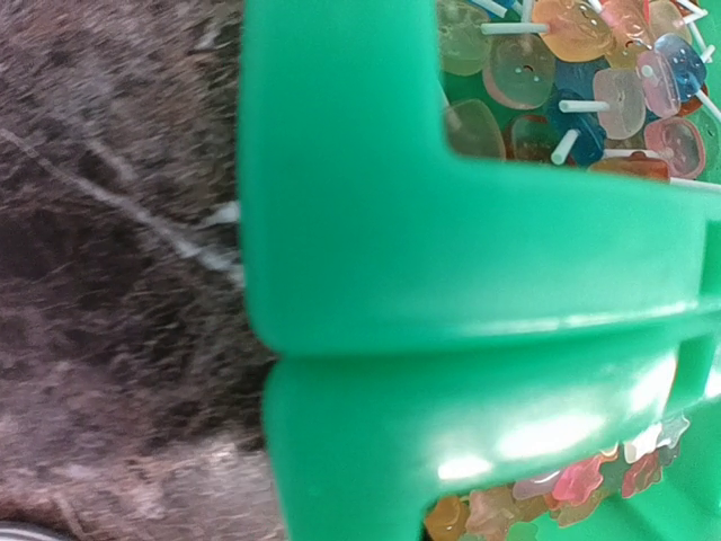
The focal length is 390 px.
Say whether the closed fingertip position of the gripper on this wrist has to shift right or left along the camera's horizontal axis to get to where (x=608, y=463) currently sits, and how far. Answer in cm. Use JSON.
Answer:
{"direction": "right", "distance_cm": 8.7}

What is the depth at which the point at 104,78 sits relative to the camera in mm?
86

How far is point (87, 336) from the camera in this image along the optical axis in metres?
0.09

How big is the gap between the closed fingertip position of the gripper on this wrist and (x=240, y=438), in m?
0.04

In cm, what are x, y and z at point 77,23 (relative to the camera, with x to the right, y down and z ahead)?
(-8.3, -7.5, 7.9)

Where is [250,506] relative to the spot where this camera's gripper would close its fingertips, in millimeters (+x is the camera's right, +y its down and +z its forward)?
(-38, 29, 25)

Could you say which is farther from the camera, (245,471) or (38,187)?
(245,471)

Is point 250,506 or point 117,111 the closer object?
point 117,111

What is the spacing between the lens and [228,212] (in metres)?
0.11

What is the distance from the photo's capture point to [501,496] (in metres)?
0.10

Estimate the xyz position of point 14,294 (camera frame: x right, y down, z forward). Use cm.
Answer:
(-9.8, 0.7, 8.2)

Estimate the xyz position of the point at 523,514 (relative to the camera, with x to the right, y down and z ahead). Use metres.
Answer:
(0.057, 0.080, 0.101)

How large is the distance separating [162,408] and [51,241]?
5.9cm

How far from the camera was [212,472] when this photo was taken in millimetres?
111

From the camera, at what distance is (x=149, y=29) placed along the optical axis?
0.09 meters

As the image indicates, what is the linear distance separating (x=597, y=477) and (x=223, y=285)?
140 mm

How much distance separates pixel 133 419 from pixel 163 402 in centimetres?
1.2

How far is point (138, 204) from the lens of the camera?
0.10 metres

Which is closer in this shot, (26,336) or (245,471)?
(26,336)

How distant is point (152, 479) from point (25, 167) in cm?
10.4

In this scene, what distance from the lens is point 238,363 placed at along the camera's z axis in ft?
0.36

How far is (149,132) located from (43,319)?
0.06 meters

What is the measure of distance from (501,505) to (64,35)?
197 millimetres

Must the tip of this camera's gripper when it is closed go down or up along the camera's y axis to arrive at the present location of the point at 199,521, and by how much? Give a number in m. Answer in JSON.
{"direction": "down", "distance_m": 0.034}

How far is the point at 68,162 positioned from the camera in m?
0.09
